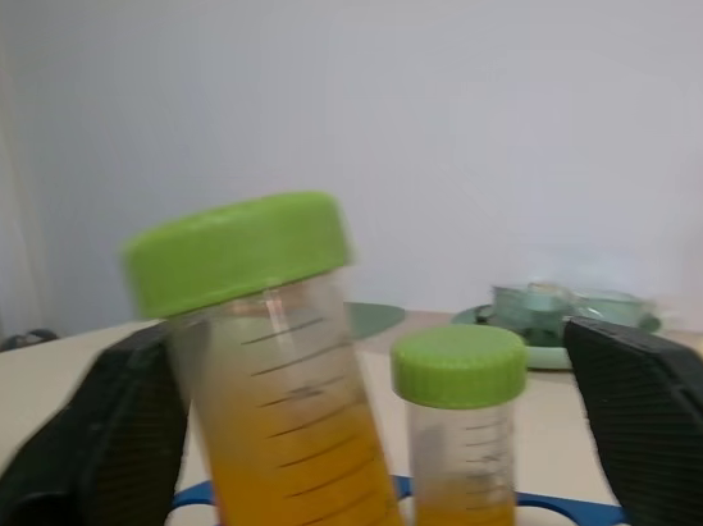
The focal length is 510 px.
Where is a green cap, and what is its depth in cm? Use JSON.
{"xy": [213, 256], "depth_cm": 7.5}
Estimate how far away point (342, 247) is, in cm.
8.6
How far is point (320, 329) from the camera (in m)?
0.082
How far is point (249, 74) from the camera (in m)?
0.786
